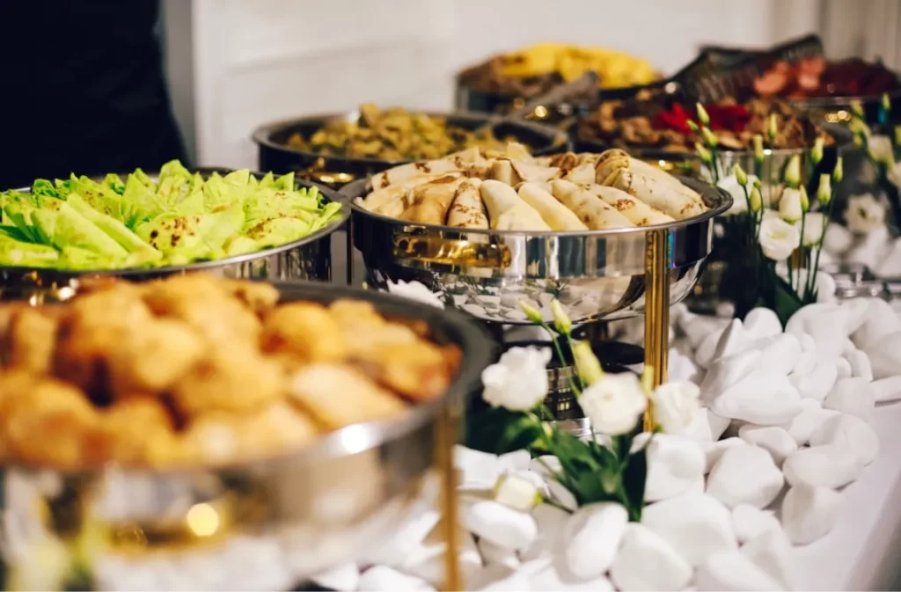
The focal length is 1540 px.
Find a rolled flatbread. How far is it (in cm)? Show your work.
Pixel: (655, 193)
Edges: (612, 176), (703, 213)
Size in pixels = √((703 - 612)² + (213 - 176)²) = 98 px
Physical size ≈ 10.6 cm
Distance = focal length × physical size / size in pixels = 1540 × 10.6 / 98 = 166.6 cm
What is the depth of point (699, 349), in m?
1.81
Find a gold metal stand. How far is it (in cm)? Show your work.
Pixel: (657, 310)
Edges: (649, 430), (657, 231)
Size in pixels = √((657 - 649)² + (430 - 231)²) = 199 px
Physical size ≈ 20.5 cm
Distance = focal length × physical size / size in pixels = 1540 × 20.5 / 199 = 158.6 cm
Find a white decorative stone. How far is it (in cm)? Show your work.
Pixel: (692, 525)
Edges: (642, 511), (737, 544)
Size in pixels = √((737 - 642)² + (544 - 511)²) = 101 px
Physical size ≈ 8.9 cm
Distance = focal length × physical size / size in pixels = 1540 × 8.9 / 101 = 135.7 cm
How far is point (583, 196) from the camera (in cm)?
163.2
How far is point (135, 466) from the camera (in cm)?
109.0
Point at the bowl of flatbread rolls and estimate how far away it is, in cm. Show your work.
Pixel: (532, 230)
Edges: (351, 227), (711, 232)
Size in pixels = √((711 - 351)² + (232 - 227)²) = 360 px
Physical size ≈ 37.4 cm
Distance = focal length × physical size / size in pixels = 1540 × 37.4 / 360 = 160.0 cm
